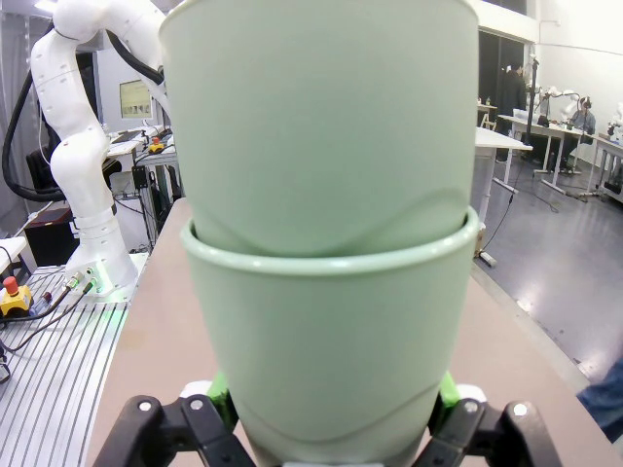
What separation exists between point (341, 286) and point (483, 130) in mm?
2553

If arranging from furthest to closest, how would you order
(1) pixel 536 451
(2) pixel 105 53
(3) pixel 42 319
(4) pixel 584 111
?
(4) pixel 584 111, (2) pixel 105 53, (3) pixel 42 319, (1) pixel 536 451

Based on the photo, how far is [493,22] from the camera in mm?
4796

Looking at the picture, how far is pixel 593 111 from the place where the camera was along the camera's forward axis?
3.776 metres

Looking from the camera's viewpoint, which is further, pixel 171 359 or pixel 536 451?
pixel 171 359

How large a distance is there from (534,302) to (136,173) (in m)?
2.800

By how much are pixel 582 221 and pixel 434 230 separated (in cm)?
415.5

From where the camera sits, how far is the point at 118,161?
2363mm

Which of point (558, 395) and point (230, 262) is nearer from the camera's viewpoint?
point (230, 262)

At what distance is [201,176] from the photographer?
0.219 ft

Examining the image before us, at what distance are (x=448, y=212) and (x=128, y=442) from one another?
93 mm

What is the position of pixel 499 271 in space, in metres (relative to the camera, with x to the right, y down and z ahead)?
(1.341, 0.190, 2.233)

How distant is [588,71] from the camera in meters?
3.670

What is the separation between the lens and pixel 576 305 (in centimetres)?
182.5

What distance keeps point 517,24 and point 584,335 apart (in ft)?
19.674

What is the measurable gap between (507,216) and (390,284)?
3588mm

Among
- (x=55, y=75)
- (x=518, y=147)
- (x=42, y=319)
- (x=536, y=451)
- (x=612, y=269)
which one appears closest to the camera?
(x=536, y=451)

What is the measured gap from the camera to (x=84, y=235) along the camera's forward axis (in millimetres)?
723

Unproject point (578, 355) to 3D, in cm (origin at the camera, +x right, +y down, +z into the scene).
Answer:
(148.2, 61.3, 146.4)

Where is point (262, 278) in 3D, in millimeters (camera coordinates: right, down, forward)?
(-9, 6, 65)

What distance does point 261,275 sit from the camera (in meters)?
0.064

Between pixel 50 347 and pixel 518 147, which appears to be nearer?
pixel 50 347

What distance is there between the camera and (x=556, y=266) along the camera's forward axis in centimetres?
227.2
